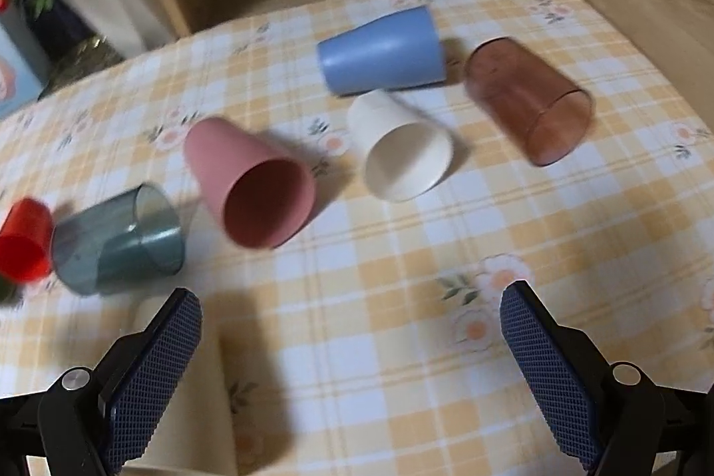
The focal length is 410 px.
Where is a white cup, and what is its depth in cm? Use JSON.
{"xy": [404, 153], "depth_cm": 29.6}
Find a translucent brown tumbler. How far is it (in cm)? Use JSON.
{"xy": [533, 102], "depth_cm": 25.9}
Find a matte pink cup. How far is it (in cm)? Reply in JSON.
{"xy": [259, 192], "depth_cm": 31.3}
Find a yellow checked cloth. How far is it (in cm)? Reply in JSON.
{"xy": [392, 435], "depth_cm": 20.0}
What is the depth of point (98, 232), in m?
0.248
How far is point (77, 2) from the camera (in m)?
0.458
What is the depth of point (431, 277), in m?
0.257
